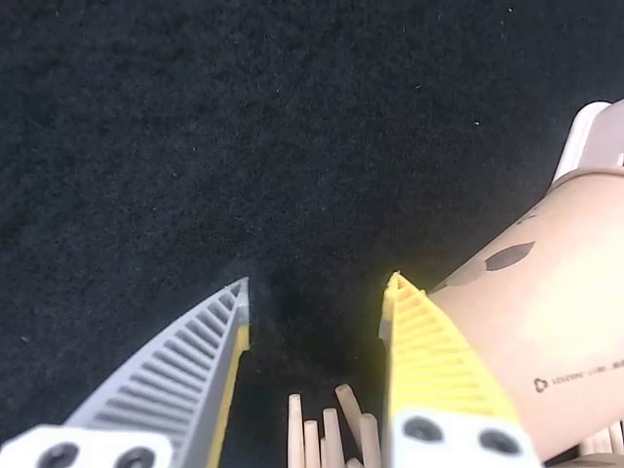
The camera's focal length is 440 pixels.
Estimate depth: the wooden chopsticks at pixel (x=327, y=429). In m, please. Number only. 0.144
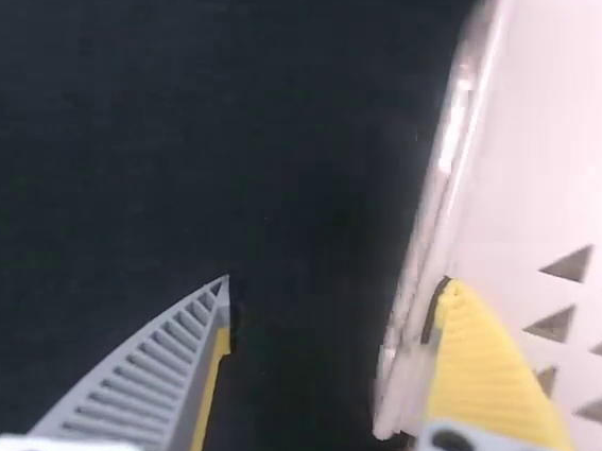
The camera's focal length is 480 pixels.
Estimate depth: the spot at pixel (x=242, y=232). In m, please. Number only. 0.162
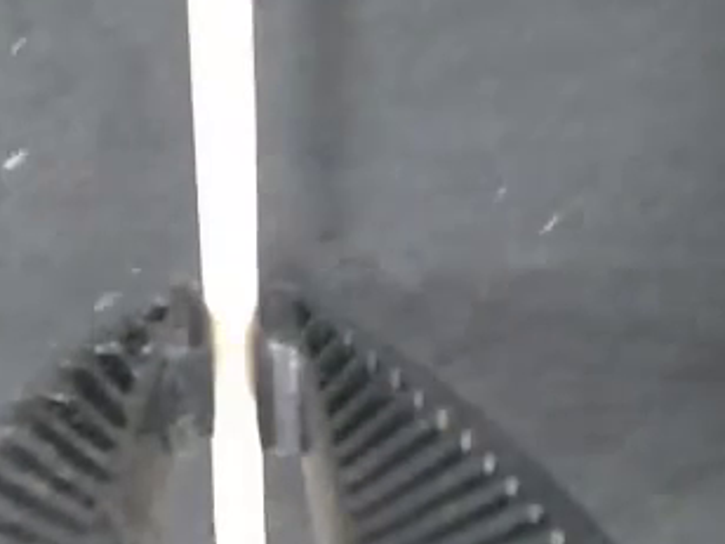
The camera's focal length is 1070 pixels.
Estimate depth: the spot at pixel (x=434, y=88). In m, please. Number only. 0.128
